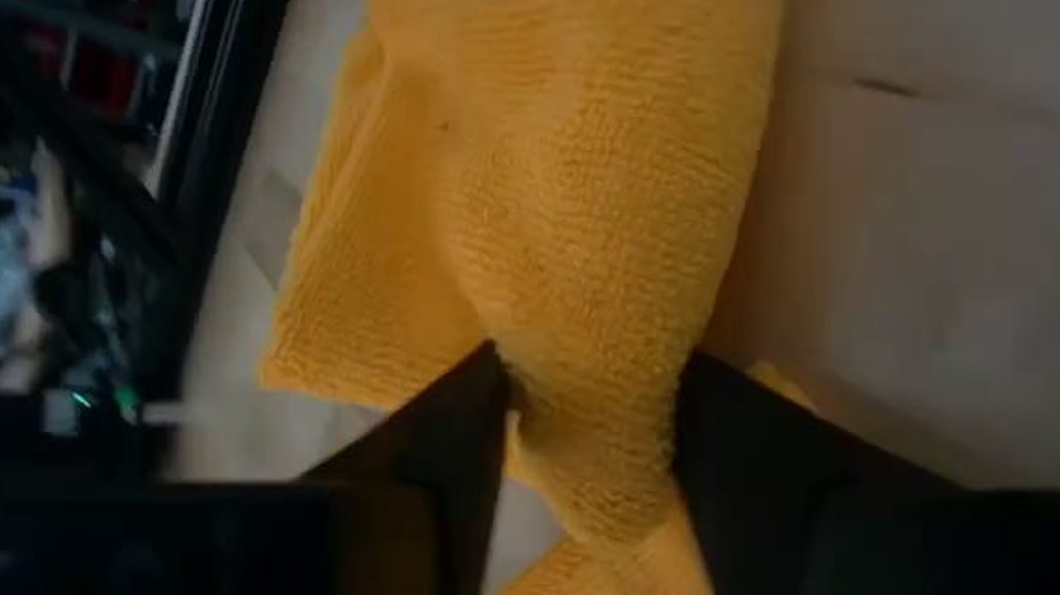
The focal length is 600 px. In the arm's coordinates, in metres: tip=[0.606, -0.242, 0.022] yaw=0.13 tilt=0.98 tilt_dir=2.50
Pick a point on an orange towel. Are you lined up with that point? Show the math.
Orange towel: pixel (597, 456)
Where the gripper would land if lowered vertically: (597, 371)
Offset right in the picture ≈ 0.007 m
Offset up in the picture ≈ -0.015 m
Picture right, in the arm's axes = (cos(yaw), sin(yaw)) = (cos(0.13), sin(0.13)) = (0.992, 0.130)
Picture up, in the arm's axes = (-sin(yaw), cos(yaw)) = (-0.130, 0.992)
Move = offset right * picture right + offset up * picture up = 0.007 * (0.992, 0.130) + (-0.015) * (-0.130, 0.992) = (0.009, -0.014) m
Target = tip + move = (0.606, -0.242) + (0.009, -0.014) = (0.615, -0.256) m
Distance to move = sqrt(0.009^2 + (-0.014)^2) = 0.017 m
Lined up (within 0.02 m)? 0.017 < 0.02, so yes
